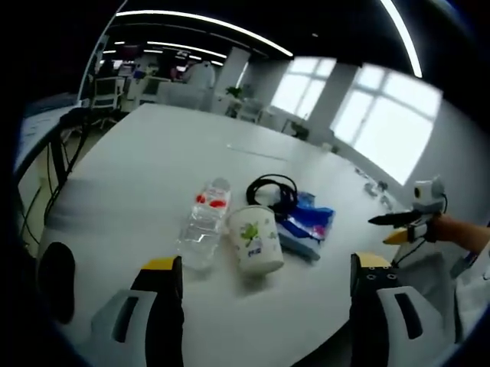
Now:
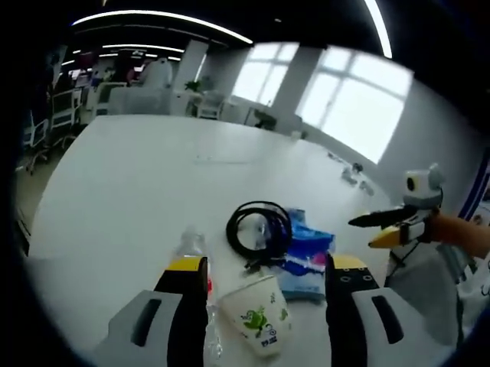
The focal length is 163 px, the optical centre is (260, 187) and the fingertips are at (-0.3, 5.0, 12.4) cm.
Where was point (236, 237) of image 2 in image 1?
[253, 196]
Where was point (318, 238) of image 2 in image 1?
[319, 211]
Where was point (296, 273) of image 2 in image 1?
[297, 235]
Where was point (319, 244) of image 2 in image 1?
[319, 216]
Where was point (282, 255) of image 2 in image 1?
[286, 216]
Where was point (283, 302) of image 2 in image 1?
[274, 229]
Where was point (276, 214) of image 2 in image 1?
[288, 187]
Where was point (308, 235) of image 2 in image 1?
[311, 207]
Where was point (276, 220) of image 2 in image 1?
[287, 191]
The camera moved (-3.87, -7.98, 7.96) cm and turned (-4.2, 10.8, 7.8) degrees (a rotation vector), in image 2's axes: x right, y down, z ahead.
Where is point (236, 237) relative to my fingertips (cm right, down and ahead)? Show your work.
Match in image 1: (253, 196)
Lens distortion: small
Without the rotation = (253, 196) rotated by (4.2, -10.8, -7.8) degrees = (222, 187)
Disparity in y = 187 - 237 = -50 px
Pixels from centre = 187 - 187 = 0 px
Depth = (focal length * move down - pixels from centre * move ahead) / disparity = (163 * (-7.98) - 0 * 7.96) / (-50) = (-1300.74 - 0) / (-50) = -1300.74 / (-50) = 26.0 cm
Right of the camera ~ -4.1 cm
Down from the camera ~ 8.4 cm
From the fingertips = (right, down, depth) - fingertips = (-4.1, 8.4, 26.0) - (-0.3, 5.0, 12.4) = (-3.8, 3.4, 13.6) cm
Would closing now pinch that exact spot? no
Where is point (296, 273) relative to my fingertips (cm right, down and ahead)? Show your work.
Match in image 1: (297, 235)
Lens distortion: too large to triangulate
Depth by eye ~ 23.4 cm
Right of the camera ~ 5.9 cm
Down from the camera ~ 13.9 cm
From the fingertips = (right, down, depth) - fingertips = (5.9, 13.9, 23.4) - (-0.3, 5.0, 12.4) = (6.2, 8.9, 11.0) cm
Would closing now pinch that exact spot? no
